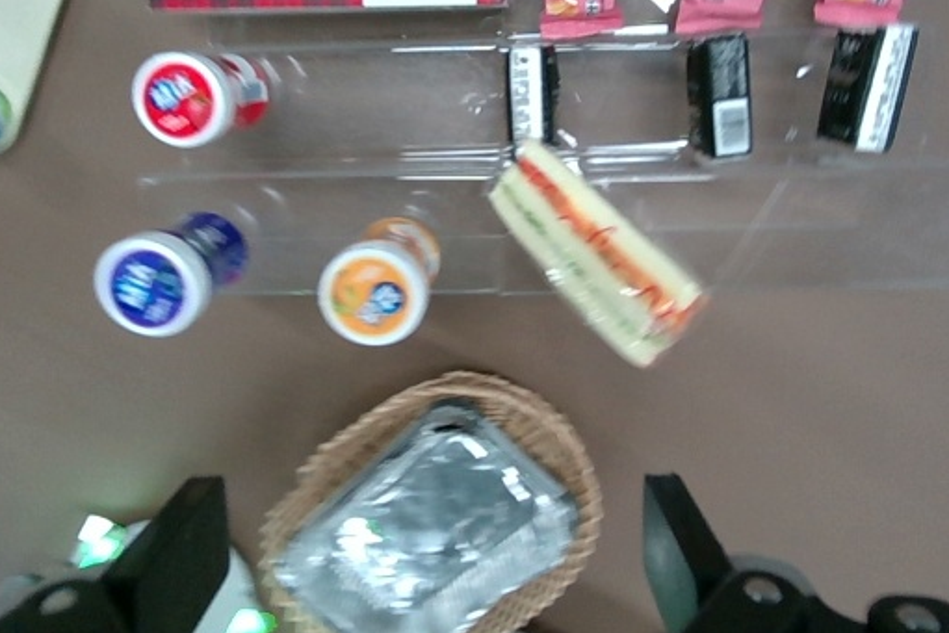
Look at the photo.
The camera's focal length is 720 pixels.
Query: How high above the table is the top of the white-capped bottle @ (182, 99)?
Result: Its top is 17.0 centimeters up.
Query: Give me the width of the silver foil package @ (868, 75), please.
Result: Close to 4.9 centimeters.
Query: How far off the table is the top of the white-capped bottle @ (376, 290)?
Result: It reaches 23.0 centimeters.
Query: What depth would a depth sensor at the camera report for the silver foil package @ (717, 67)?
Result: Roughly 42.9 centimeters from the viewpoint.
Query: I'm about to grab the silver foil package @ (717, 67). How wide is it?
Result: Approximately 4.0 centimeters.
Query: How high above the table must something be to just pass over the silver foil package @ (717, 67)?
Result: It reaches 13.9 centimeters.
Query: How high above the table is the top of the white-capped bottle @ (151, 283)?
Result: Its top is 23.0 centimeters up.
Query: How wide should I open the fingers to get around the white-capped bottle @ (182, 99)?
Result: About 5.2 centimeters.
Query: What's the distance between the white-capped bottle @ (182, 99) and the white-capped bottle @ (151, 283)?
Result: About 11.3 centimeters apart.
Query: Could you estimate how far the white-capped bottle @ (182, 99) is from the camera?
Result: I'd estimate 42.1 centimeters.
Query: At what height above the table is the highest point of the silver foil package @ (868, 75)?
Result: It reaches 14.2 centimeters.
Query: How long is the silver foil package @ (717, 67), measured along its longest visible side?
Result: It's 7.2 centimeters long.
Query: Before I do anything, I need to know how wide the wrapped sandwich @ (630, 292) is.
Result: I'd say 5.2 centimeters.
